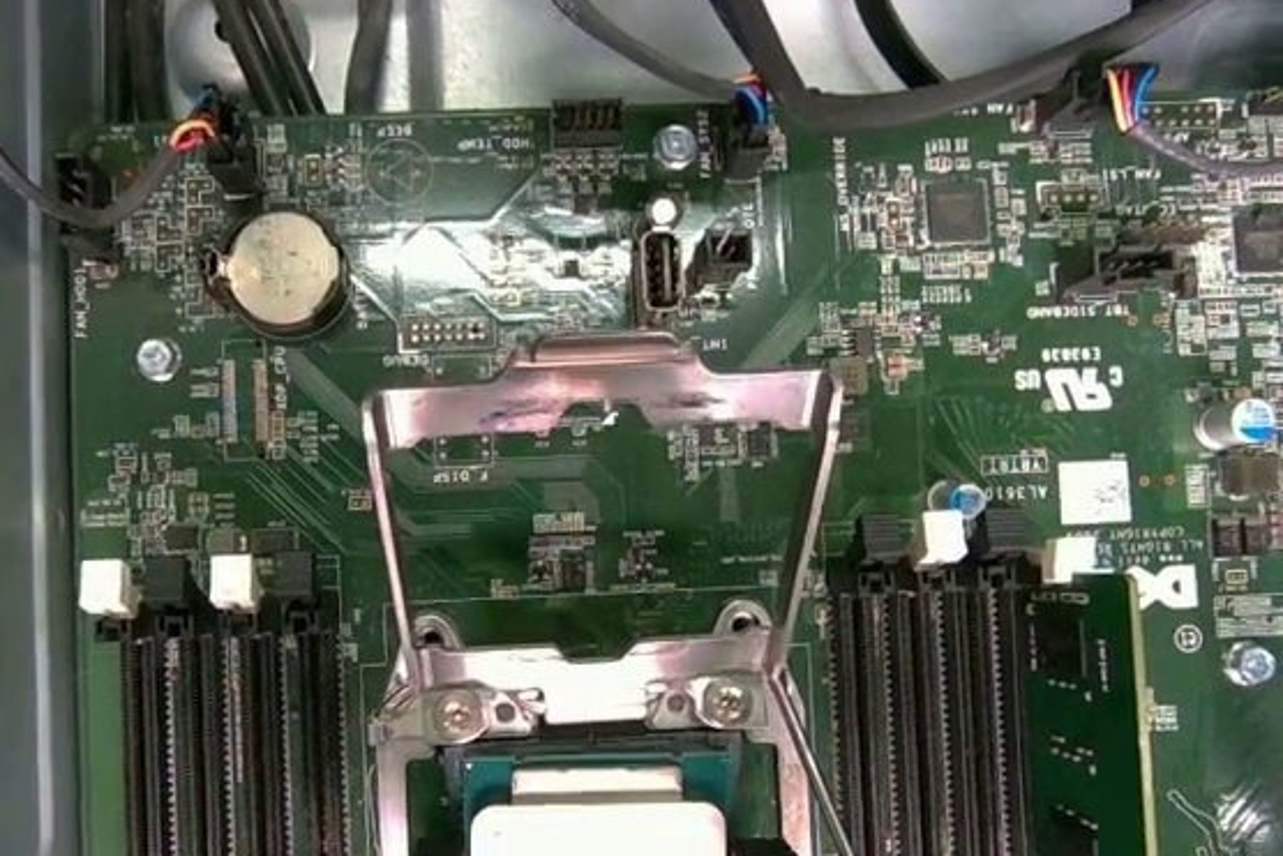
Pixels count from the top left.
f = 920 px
Q: Wider than 10 millimetres? I mean the coin battery at column 278, row 261.
A: Yes.
Q: Range to the coin battery at column 278, row 261, in millimetres? No need to be exact. Leave out the unit.
A: 158
Q: Estimate, in the real 3D scene, the distance from the fitted module at column 1076, row 762 to the coin battery at column 278, row 261. I need it in millimetres. No need to be exact. Leave out the unit.
A: 157
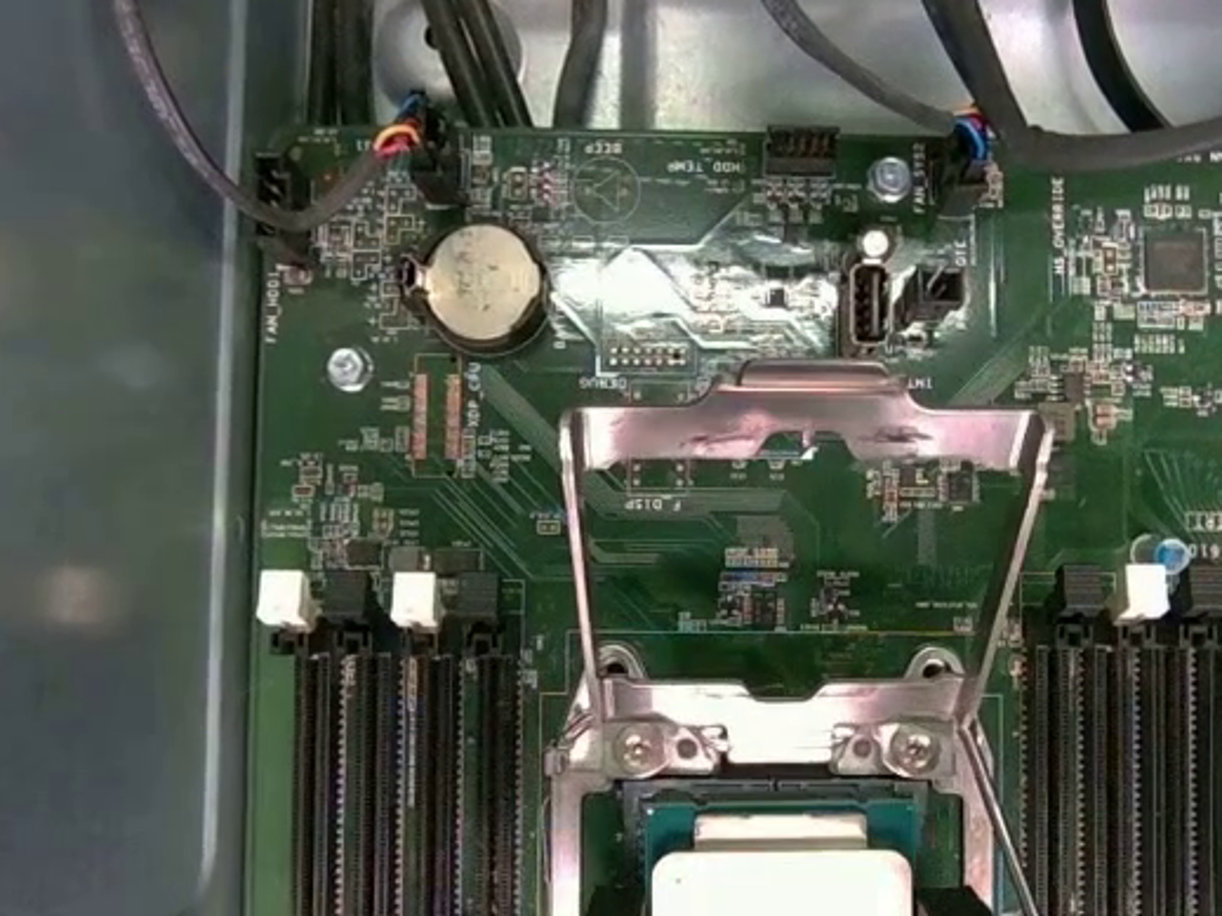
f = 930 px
Q: Wider than 50 millimetres? I mean the coin cell battery at column 486, row 290.
A: No.
Q: Range to the cpu cover at column 681, row 429, in millimetres? No need to be exact. Leave out the unit.
A: 115
Q: Estimate, in the real 3D scene, the distance from the cpu cover at column 681, row 429 to the coin cell battery at column 486, row 290. I need it in millimetres. No need to be exact. Leave out the unit.
A: 63
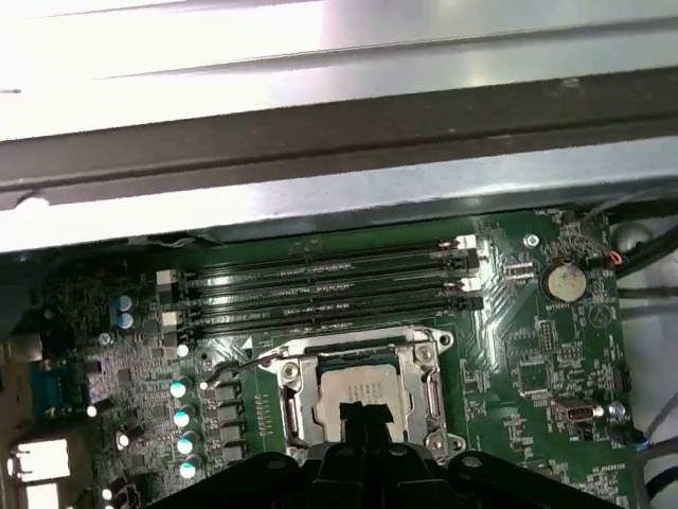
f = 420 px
Q: Range to the cpu cover at column 291, row 401, in millimetres? No need to be exact. Leave out the unit.
A: 213
Q: Estimate, in the real 3D scene, the distance from the coin battery at column 564, row 280 to the cpu cover at column 291, row 401. I need it in millimetres. No need to be exact. Leave out the unit.
A: 154
